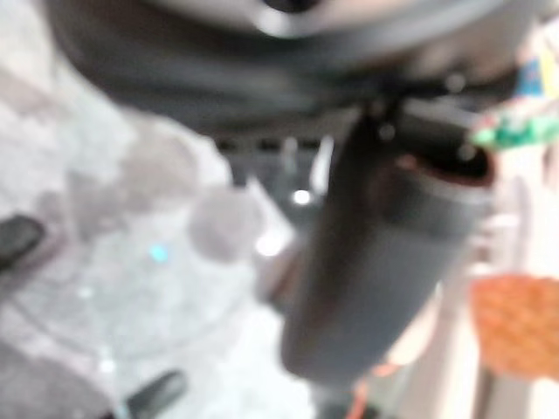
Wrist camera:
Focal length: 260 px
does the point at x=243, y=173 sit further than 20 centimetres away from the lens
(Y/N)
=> N
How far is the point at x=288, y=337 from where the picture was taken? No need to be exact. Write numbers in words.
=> nine centimetres
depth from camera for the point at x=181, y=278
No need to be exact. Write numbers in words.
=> twenty-five centimetres
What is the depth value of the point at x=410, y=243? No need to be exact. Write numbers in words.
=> six centimetres
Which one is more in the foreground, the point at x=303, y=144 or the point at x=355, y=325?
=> the point at x=355, y=325
